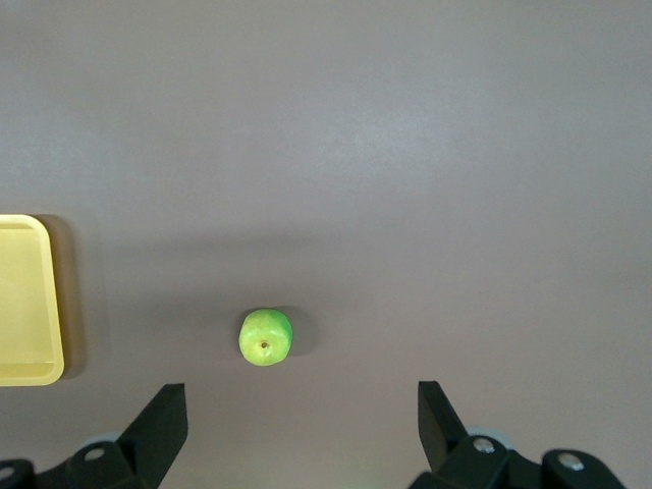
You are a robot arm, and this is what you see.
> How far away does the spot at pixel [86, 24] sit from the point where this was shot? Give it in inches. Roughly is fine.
22 in
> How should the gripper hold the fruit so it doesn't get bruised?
Gently, around its sides
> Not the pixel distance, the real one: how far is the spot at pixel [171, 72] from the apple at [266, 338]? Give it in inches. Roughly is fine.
16 in
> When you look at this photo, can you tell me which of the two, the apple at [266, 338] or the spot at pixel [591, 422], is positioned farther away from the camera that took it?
the spot at pixel [591, 422]
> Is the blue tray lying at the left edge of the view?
The tray at the left edge is yellow, not blue.
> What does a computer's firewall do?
Blocks unwanted network traffic
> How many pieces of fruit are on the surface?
Just one
